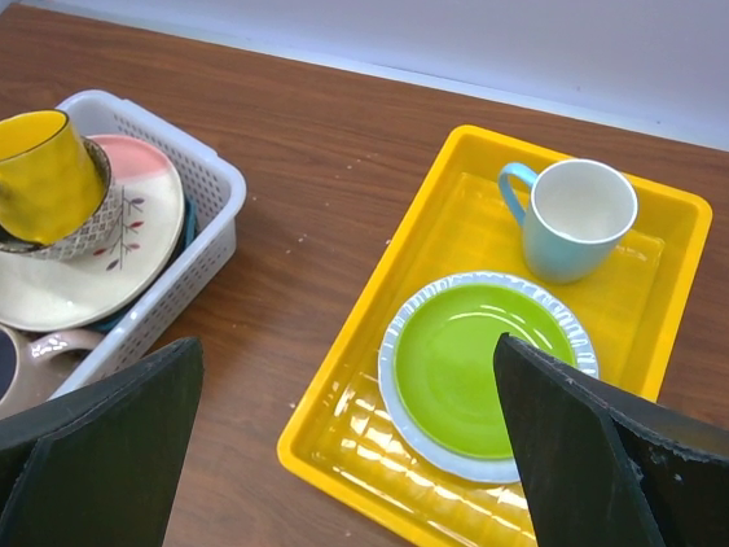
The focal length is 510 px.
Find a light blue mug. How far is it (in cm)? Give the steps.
Position in the image: (582, 209)
Endpoints: (557, 163), (595, 268)
Size in the image = sqrt((595 - 557)^2 + (268 - 163)^2) = 112 px
Physical size: about 9.5 cm
Distance from the camera = focal length * physical size / size in the image = 510 * 9.5 / 112 = 43.3 cm
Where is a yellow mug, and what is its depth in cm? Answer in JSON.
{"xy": [29, 174], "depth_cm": 36.0}
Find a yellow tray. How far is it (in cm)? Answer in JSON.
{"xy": [339, 442], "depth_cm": 45.5}
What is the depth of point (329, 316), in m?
0.513
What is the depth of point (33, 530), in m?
0.071
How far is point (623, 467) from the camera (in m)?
0.079
